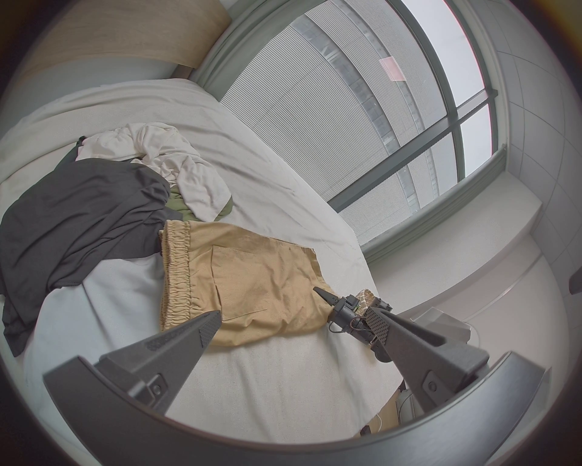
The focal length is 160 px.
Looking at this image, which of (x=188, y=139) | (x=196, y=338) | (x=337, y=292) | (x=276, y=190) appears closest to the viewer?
(x=196, y=338)

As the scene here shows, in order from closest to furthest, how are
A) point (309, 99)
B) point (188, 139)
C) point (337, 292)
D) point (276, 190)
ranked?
point (188, 139), point (337, 292), point (276, 190), point (309, 99)

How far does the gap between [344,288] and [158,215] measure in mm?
689

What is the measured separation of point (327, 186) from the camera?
4.755 feet

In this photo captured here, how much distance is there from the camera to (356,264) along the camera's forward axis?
39.64 inches

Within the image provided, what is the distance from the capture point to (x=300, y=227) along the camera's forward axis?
64.4 centimetres

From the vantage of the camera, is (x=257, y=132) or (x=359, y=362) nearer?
(x=359, y=362)

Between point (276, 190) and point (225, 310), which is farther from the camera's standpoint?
point (276, 190)

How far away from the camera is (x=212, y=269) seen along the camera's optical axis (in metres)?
0.229

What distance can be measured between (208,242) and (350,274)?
0.766 metres

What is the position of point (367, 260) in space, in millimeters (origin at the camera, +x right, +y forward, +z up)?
(999, 1906, -357)

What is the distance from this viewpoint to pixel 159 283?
0.556ft

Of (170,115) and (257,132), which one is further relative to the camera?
(257,132)

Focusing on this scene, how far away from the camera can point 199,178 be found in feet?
1.006

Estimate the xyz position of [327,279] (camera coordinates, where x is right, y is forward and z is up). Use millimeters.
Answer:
(143, 586, -179)

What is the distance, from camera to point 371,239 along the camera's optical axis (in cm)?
182.1

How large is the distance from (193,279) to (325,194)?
4.836 feet

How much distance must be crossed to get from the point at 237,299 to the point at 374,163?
1585 millimetres

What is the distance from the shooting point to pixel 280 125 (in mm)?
1034

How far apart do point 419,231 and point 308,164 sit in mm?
1569

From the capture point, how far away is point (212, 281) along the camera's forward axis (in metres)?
0.211

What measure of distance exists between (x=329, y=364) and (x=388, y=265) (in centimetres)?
190.3

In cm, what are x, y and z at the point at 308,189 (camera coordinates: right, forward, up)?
(13.4, 115.0, 33.0)
